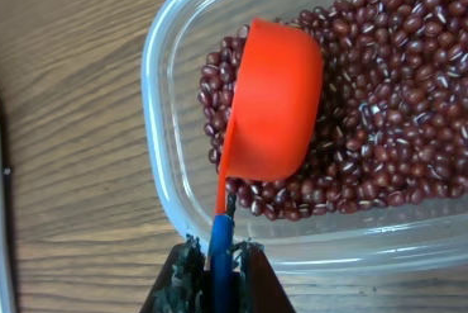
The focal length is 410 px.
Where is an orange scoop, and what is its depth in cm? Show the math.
Position in the image: (276, 100)
Endpoints: (230, 115), (311, 131)
Size in the image = sqrt((311 - 230)**2 + (131 - 115)**2) = 83 px
Actual size ~ 3.0 cm
Distance from the camera = focal length * actual size / size in the image = 410 * 3.0 / 83 = 14.8 cm
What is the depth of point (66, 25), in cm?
30.1
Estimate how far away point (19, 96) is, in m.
0.313
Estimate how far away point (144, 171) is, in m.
0.253
